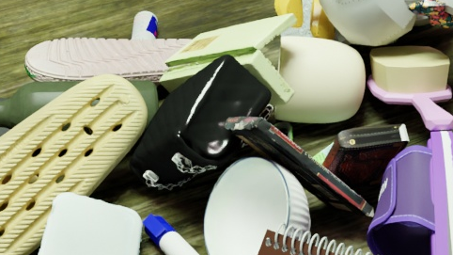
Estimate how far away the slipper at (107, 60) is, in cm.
107.1
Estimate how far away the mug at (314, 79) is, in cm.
99.7
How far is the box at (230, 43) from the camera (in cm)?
97.0
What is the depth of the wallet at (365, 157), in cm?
85.5
